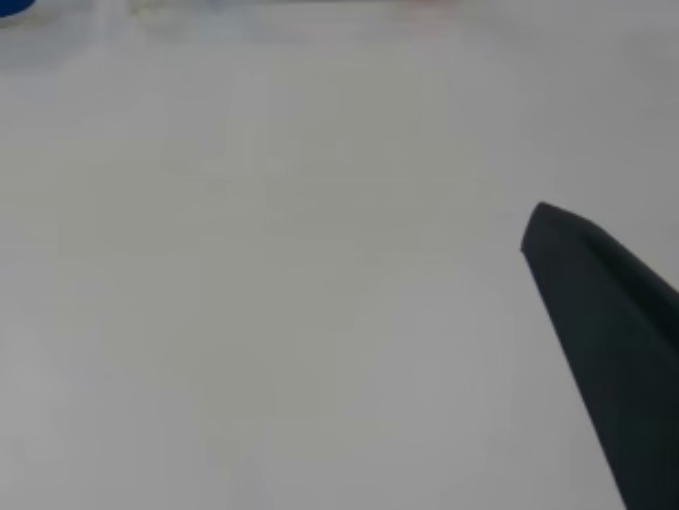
**Depth order question: does the point at (179, 23) come after the point at (71, 352) going away from the camera? (Y/N)**
Y.

**Find the distance between the point at (38, 473) and the camera. Round it. Tell me briefly.**
About 0.23 m from the camera.

**Where along the depth axis is the point at (7, 157), counting from the camera? Round it. Tell me briefly.**
The point at (7, 157) sits about 0.35 m away.

